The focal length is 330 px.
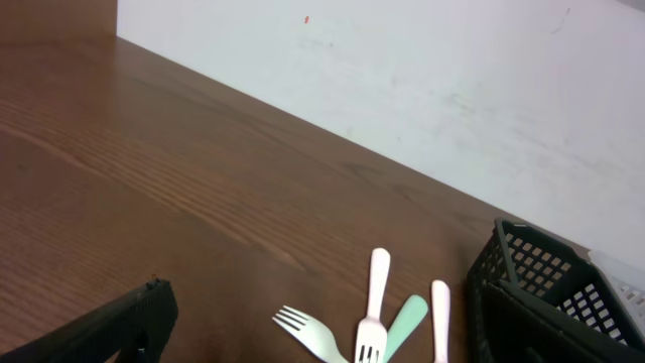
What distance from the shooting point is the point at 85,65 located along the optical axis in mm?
505

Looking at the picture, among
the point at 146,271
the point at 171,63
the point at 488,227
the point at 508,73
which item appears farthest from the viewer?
the point at 171,63

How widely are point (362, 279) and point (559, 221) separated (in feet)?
1.50

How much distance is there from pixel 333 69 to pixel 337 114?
0.266ft

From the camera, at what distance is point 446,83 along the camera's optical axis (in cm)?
52.6

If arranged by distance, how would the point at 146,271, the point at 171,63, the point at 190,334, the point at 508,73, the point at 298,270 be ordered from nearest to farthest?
the point at 190,334
the point at 146,271
the point at 298,270
the point at 508,73
the point at 171,63

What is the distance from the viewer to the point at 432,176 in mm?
615

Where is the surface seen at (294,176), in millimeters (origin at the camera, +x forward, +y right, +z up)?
(464, -44, 7)

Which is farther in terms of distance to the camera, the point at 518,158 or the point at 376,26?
the point at 518,158

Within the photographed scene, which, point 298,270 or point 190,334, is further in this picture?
point 298,270

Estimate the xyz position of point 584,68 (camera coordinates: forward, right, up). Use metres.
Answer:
(0.467, 0.373, 0.164)

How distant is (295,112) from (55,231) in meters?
0.43

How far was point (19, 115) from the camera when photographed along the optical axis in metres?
0.36

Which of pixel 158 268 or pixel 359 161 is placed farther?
pixel 359 161

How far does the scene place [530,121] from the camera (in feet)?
1.71

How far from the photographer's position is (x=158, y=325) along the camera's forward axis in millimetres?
89

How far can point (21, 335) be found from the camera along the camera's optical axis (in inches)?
8.00

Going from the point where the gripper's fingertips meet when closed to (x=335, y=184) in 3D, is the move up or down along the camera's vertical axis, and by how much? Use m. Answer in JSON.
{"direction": "up", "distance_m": 0.031}

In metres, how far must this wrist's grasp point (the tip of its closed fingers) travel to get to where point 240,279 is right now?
0.22

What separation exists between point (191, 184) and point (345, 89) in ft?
1.05

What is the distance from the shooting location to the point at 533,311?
76 millimetres

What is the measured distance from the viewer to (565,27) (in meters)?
0.45

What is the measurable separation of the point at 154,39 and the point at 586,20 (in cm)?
71.1

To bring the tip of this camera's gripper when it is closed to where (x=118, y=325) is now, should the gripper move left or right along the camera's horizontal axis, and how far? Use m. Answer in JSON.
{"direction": "left", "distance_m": 0.046}

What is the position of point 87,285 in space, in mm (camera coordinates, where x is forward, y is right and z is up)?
(242, -178, -78)

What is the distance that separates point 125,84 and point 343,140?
0.37 metres

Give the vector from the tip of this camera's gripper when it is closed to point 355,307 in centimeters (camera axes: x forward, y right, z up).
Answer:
(22.4, 3.0, -8.8)
